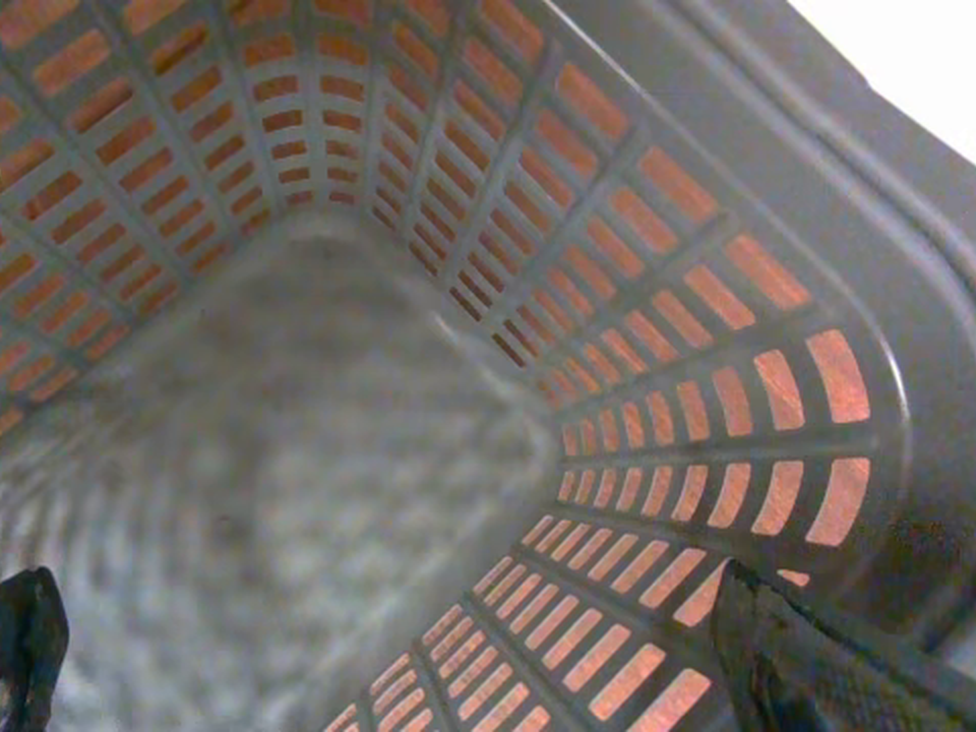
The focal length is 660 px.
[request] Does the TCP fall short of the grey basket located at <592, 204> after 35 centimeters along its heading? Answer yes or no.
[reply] No.
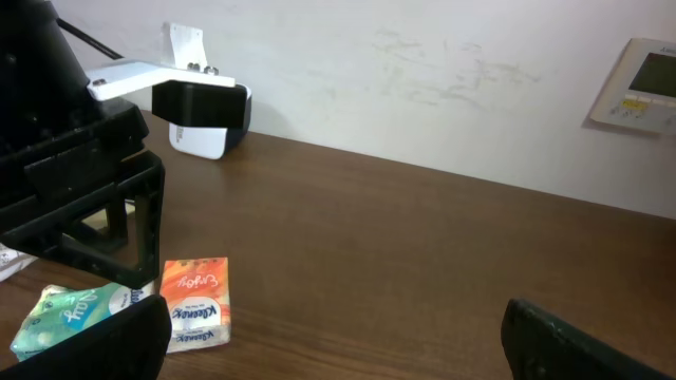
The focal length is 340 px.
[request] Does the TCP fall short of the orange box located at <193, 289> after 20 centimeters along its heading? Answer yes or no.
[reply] No.
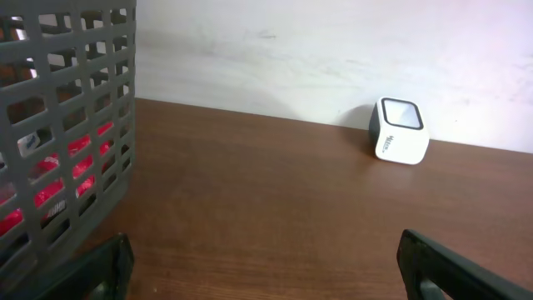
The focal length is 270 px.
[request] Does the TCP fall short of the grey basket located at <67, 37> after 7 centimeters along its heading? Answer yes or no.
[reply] Yes.
